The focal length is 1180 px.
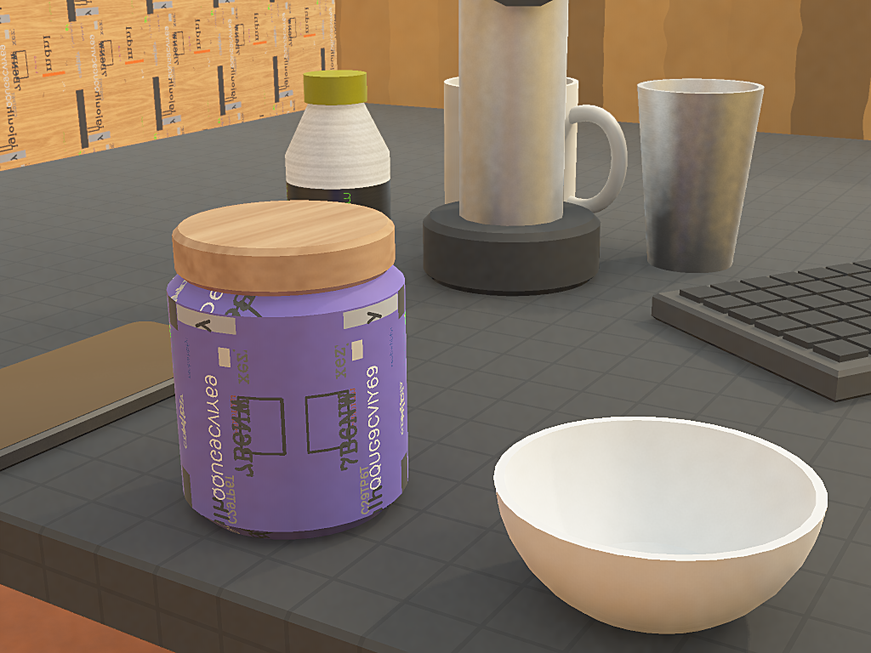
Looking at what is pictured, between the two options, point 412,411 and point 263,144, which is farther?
point 263,144

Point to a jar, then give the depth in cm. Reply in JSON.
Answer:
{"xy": [289, 366], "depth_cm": 35.8}

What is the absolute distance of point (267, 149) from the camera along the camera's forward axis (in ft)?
3.606

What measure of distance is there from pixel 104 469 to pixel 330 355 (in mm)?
124

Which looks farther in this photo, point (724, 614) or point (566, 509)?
point (566, 509)

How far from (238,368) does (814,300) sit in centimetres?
32.3

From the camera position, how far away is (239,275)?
0.353 m

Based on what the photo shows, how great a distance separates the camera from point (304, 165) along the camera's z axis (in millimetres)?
552

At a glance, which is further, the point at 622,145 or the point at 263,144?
the point at 263,144

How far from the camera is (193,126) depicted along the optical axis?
414.5 centimetres

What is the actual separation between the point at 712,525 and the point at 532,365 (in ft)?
0.594

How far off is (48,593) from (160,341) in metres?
0.171

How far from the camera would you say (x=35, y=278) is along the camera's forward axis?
0.683 m

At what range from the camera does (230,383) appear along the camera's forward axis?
362 millimetres

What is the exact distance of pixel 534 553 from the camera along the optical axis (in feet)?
1.039

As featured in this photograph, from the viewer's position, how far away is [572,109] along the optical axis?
72.7cm

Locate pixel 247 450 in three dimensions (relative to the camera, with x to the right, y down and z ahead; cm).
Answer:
(-5.9, 3.9, 36.8)

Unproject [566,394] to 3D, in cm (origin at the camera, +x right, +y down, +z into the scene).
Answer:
(5.6, 2.9, 50.2)
